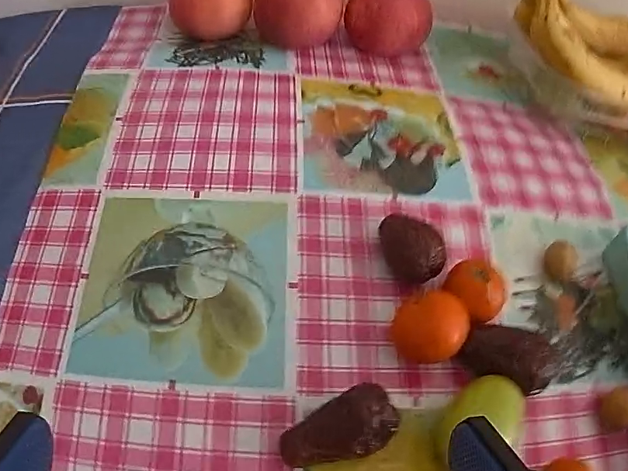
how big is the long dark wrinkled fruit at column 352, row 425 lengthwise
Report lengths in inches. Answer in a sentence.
At full length, the long dark wrinkled fruit at column 352, row 425 measures close to 2.1 inches.
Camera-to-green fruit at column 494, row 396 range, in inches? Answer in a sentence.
The green fruit at column 494, row 396 appears at a camera distance of 7.6 inches.
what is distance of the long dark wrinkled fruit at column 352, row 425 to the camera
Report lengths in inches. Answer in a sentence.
In camera coordinates, the long dark wrinkled fruit at column 352, row 425 has a depth of 7.6 inches.
